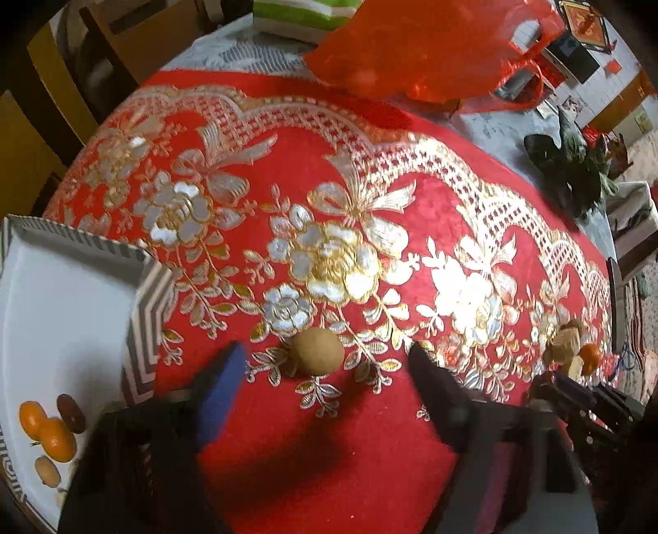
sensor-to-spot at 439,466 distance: 12 centimeters
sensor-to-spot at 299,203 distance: 15 centimeters
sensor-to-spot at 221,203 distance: 14 centimeters
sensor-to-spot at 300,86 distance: 18 centimeters
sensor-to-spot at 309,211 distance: 15 centimeters
